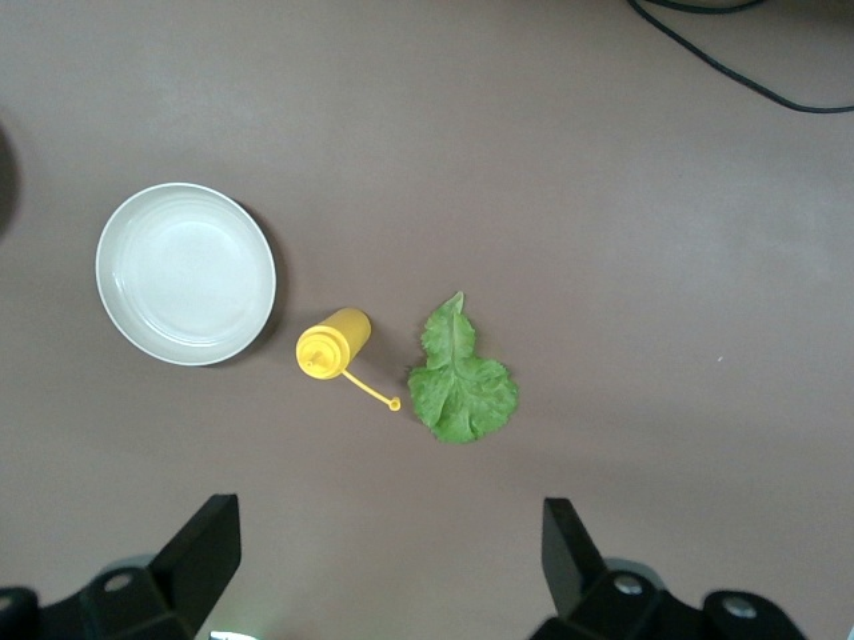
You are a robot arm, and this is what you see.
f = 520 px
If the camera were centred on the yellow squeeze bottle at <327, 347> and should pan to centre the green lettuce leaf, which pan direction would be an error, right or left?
Left
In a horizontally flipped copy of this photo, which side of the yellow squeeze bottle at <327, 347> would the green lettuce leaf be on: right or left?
Left
